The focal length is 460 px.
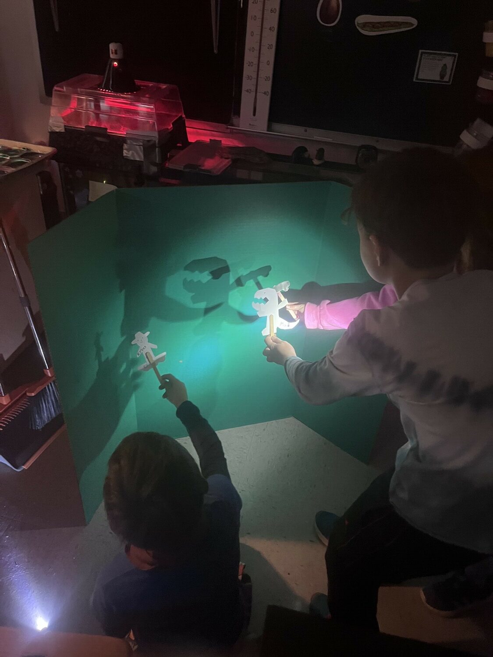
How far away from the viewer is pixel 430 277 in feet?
2.48

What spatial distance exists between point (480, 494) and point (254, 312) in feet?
2.16

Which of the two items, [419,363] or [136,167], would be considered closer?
[419,363]

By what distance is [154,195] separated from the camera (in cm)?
93

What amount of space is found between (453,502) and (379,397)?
1.61ft

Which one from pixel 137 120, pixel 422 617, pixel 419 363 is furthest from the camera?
pixel 137 120

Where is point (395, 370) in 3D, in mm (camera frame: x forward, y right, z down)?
(737, 239, 68)

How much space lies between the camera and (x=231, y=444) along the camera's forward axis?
1.42m

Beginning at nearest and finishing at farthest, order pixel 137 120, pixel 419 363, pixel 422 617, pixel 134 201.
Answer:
pixel 419 363
pixel 134 201
pixel 422 617
pixel 137 120

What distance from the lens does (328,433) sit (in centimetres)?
146

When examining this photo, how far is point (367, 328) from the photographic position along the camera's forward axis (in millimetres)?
756

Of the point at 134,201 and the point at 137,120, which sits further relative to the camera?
the point at 137,120

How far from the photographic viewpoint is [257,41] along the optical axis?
1.39 metres

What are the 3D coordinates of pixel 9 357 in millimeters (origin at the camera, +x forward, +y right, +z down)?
(1588, -818, 99)

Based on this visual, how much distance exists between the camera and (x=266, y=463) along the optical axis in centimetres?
138

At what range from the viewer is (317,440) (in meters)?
1.47

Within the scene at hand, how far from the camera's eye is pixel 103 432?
115 cm

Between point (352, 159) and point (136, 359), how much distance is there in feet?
3.17

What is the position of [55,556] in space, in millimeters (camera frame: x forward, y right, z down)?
(1133, -471, 563)

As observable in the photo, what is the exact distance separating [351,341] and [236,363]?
0.57 metres

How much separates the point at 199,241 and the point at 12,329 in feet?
2.97

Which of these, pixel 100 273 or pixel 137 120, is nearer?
pixel 100 273

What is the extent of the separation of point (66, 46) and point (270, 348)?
4.03 ft
